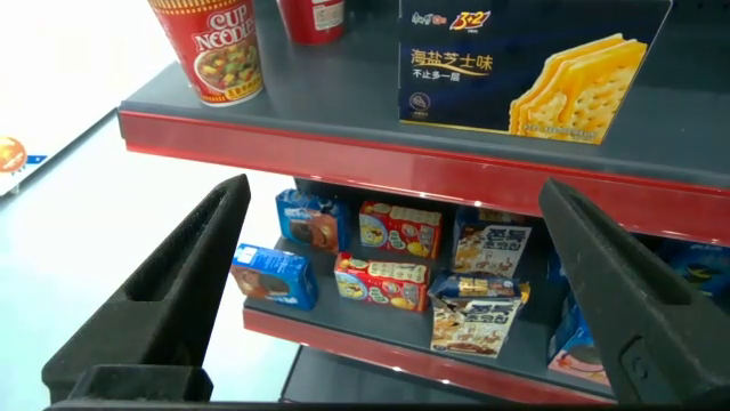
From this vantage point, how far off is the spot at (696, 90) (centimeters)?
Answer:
32.4 centimeters
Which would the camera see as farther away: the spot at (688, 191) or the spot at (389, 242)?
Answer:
the spot at (389, 242)
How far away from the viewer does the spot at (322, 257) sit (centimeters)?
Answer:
71.2 centimeters
